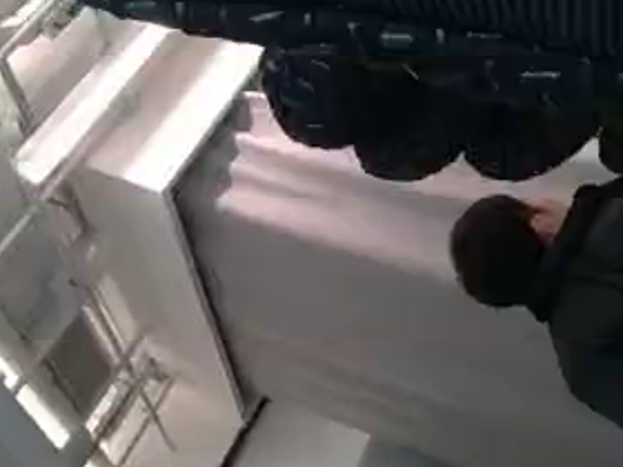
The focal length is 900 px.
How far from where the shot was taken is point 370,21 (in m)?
0.069

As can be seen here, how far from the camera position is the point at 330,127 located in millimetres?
103

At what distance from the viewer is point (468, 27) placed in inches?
2.53

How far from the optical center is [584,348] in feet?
3.604

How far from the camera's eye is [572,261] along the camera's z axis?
1.166 m
